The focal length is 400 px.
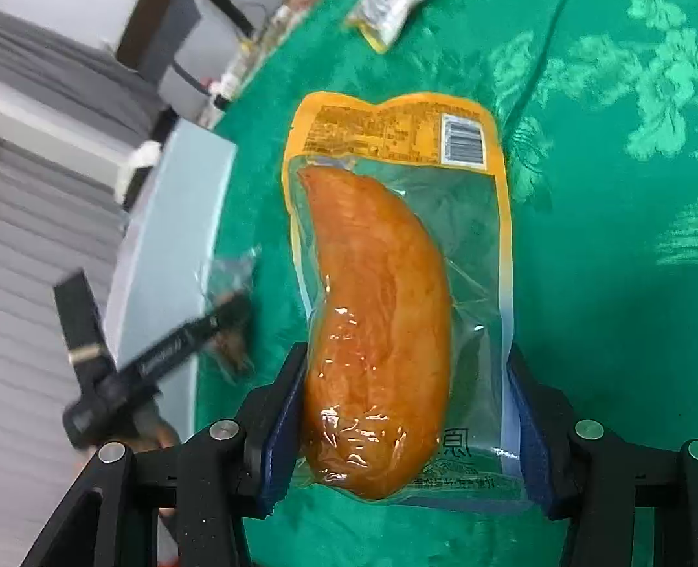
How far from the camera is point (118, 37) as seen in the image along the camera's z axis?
4.782 feet

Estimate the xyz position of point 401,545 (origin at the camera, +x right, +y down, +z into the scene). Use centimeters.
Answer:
(2.0, 12.3, 15.7)

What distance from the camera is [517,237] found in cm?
15.3

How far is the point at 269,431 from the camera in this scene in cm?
8.0

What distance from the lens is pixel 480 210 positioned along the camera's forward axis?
0.127 m

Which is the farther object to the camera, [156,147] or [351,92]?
[156,147]

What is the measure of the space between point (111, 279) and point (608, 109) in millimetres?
3446

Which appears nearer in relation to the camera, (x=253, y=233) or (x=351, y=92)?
(x=351, y=92)

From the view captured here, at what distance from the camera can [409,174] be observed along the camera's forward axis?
0.418 feet

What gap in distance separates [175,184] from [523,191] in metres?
0.444

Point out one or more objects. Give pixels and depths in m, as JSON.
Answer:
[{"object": "orange-edged meat pouch", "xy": [400, 274], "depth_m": 0.103}]

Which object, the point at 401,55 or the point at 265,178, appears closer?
the point at 401,55

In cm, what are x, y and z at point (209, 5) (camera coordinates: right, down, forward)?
(-58.9, -105.3, 121.5)

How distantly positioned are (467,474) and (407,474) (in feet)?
0.077

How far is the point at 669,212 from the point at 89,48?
2.369 m

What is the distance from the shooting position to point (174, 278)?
437 mm

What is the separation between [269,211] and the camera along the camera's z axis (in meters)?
0.373

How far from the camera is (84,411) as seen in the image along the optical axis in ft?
0.691
